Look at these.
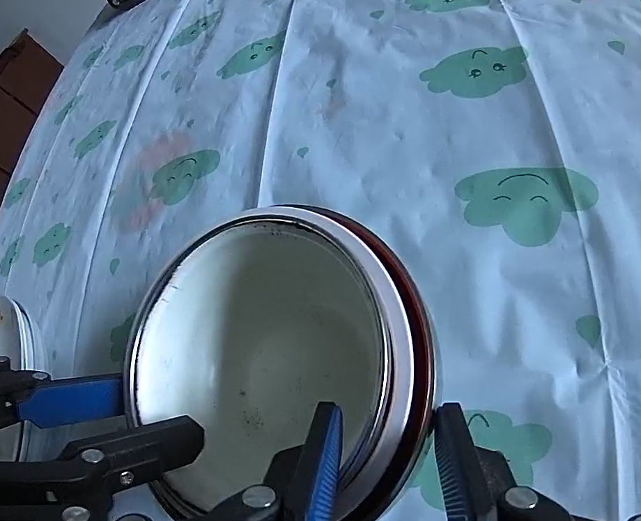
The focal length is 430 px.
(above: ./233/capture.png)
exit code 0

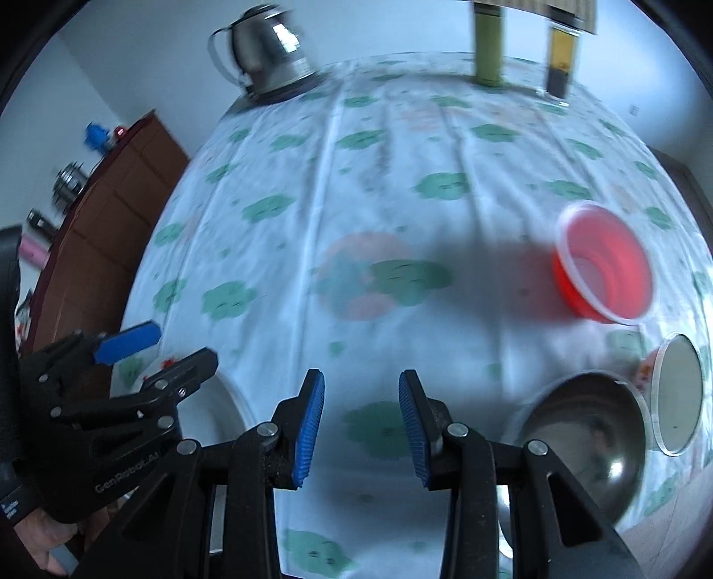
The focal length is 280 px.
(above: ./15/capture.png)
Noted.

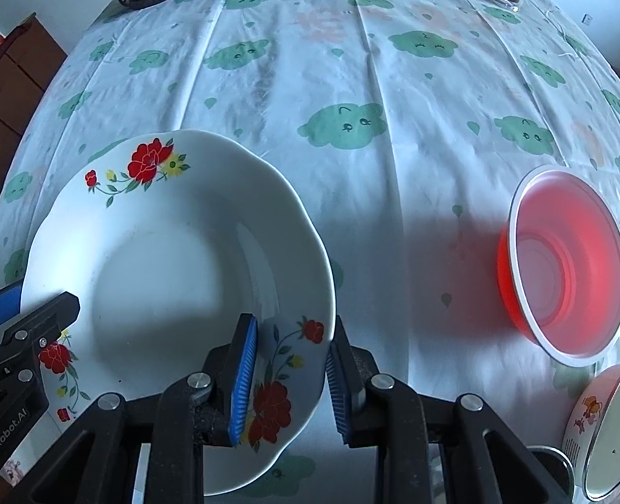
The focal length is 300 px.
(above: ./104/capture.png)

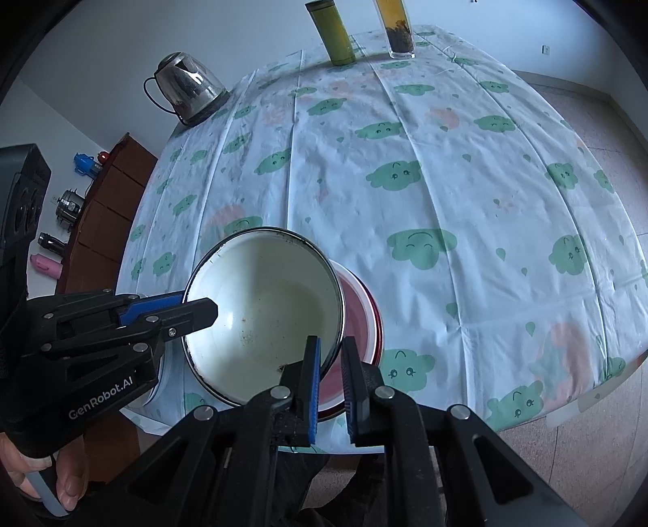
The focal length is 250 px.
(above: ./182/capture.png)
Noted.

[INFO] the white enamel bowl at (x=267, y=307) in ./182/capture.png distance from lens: 0.18 meters
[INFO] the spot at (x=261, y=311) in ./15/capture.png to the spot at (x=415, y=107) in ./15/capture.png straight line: 0.37 meters
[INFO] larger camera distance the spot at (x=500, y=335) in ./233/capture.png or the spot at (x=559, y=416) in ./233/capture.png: The spot at (x=500, y=335) in ./233/capture.png
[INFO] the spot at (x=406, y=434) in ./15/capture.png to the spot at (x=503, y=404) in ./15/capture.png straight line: 0.08 meters
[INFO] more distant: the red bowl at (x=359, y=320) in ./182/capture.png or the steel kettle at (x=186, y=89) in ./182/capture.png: The steel kettle
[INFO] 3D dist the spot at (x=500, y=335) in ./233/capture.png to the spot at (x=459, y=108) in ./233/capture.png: 0.13 meters
